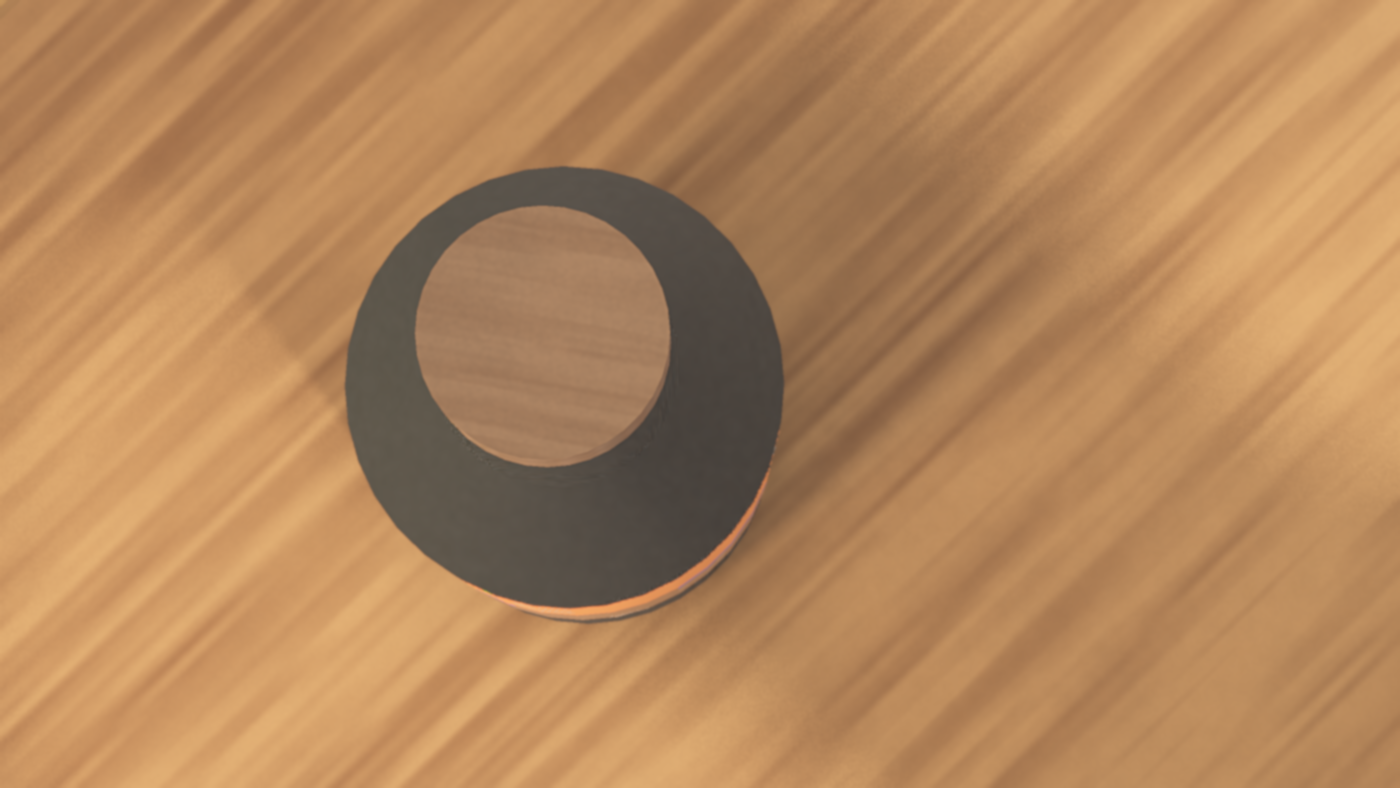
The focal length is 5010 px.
> How much distance separates the camera from the bottle seen at (567, 392) in cm?
59.0
> Point (168, 698) is how far from the camera in cm?
81.8
> Can you tell how far point (106, 784) is from the camera in cm?
81.7
> Say the depth of point (67, 18). Give it in cm.
82.5
> I need to know: is point (210, 654) over 200 centimetres from the camera? Answer yes or no.
No.
> In this picture, how far from the camera is point (434, 654) in cm?
81.8
> Find the distance between point (1342, 646) and the camera. Give it in cm.
81.8
